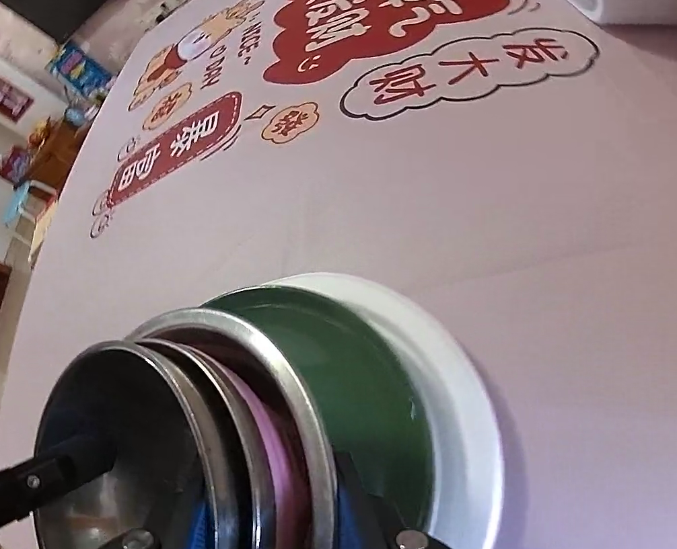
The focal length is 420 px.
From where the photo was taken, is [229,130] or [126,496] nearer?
[126,496]

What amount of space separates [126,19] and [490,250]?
97.76 inches

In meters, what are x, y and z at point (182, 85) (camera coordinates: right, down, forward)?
(-0.202, -0.276, 0.504)

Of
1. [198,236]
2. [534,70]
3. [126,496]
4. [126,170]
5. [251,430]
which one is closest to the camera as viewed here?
[251,430]

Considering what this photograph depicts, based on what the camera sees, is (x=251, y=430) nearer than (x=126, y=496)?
Yes

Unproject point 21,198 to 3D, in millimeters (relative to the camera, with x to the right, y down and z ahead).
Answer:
(-1818, -558, 1890)

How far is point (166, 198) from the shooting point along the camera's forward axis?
0.371 m

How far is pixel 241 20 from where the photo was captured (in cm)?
53.1

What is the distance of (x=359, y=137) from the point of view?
28.7cm

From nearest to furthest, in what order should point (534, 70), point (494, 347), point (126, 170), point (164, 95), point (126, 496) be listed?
point (126, 496) → point (494, 347) → point (534, 70) → point (126, 170) → point (164, 95)

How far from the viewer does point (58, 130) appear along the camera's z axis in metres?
1.994

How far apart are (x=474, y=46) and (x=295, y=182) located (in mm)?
188

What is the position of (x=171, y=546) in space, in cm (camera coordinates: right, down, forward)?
(-3.4, 5.6, 6.7)

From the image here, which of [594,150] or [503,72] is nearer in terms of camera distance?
[594,150]

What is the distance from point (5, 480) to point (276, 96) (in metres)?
0.368

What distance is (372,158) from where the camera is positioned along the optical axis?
0.271m

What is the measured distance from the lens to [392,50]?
1.065 ft

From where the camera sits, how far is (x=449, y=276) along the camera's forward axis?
0.209 m

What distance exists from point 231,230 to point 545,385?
23.6cm

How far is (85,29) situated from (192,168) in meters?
2.344

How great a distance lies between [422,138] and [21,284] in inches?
131.58

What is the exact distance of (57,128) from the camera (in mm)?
2003

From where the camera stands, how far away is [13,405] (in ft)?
1.216
